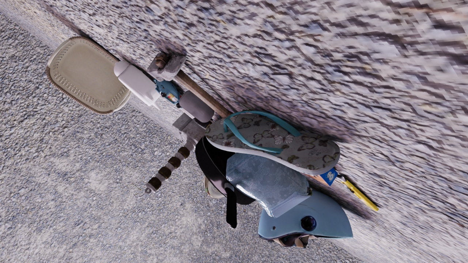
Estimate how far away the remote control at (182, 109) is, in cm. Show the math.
Opposite edges: (161, 92), (194, 117)
Actual span parallel to the image plane ≈ 11.4 cm
Apparent span = √((194 - 161)² + (117 - 92)²) = 41 px
Focal length ≈ 340 px
Distance = focal length × actual span / apparent span = 340 × 11.4 / 41 = 94.5 cm
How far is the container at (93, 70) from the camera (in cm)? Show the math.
Opposite edges: (54, 50), (128, 99)
Actual span parallel to the image plane ≈ 28.5 cm
Apparent span = √((128 - 54)² + (99 - 50)²) = 89 px
Distance = focal length × actual span / apparent span = 340 × 28.5 / 89 = 108.9 cm
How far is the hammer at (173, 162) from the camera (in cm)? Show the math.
Opposite edges: (194, 121), (145, 193)
Actual span parallel to the image plane ≈ 27.5 cm
Apparent span = √((194 - 145)² + (193 - 121)²) = 87 px
Distance = focal length × actual span / apparent span = 340 × 27.5 / 87 = 107.5 cm
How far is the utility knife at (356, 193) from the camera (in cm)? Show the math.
Opposite edges: (337, 175), (378, 210)
Actual span parallel to the image plane ≈ 11.2 cm
Apparent span = √((378 - 337)² + (210 - 175)²) = 54 px
Distance = focal length × actual span / apparent span = 340 × 11.2 / 54 = 70.5 cm
